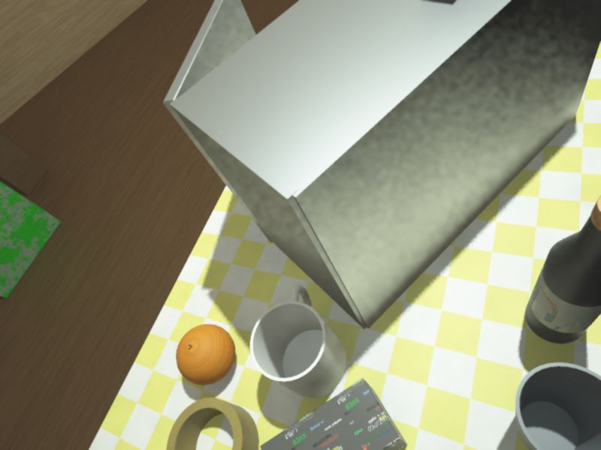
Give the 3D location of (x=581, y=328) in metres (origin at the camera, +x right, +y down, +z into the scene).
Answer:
(0.281, 0.103, 0.390)

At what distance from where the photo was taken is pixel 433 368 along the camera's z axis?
1.514 feet

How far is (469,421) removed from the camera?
42.3cm

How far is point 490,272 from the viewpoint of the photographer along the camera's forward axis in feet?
1.64

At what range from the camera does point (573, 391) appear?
0.36 metres

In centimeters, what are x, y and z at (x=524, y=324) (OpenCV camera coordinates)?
(26.2, 11.6, 45.6)

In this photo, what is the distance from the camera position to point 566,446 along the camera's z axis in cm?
38.3

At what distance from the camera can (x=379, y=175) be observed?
32.8cm

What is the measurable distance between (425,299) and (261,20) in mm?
2543

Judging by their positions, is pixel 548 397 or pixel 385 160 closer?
pixel 385 160

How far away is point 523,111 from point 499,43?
14.5cm

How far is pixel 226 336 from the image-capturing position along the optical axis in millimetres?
518

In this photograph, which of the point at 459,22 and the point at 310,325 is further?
the point at 310,325

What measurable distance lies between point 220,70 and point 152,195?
5.602 feet

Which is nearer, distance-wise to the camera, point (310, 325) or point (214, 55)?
point (214, 55)

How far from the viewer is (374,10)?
0.36m

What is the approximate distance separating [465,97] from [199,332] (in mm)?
410
